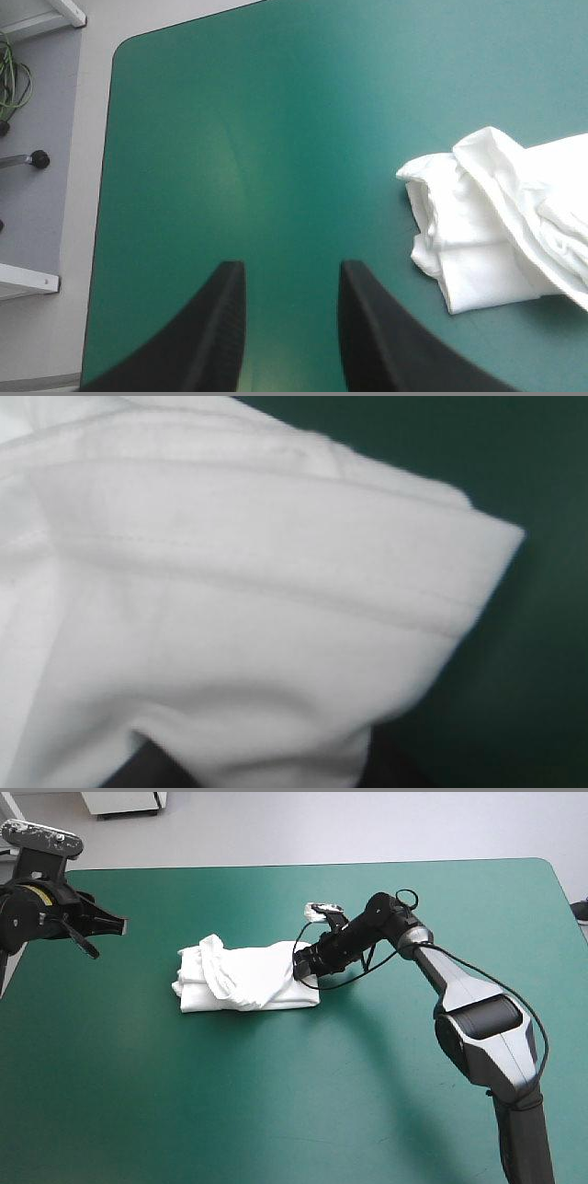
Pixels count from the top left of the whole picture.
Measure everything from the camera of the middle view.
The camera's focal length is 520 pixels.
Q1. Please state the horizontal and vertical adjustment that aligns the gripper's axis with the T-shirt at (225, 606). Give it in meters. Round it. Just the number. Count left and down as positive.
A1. (0.01, -0.04)

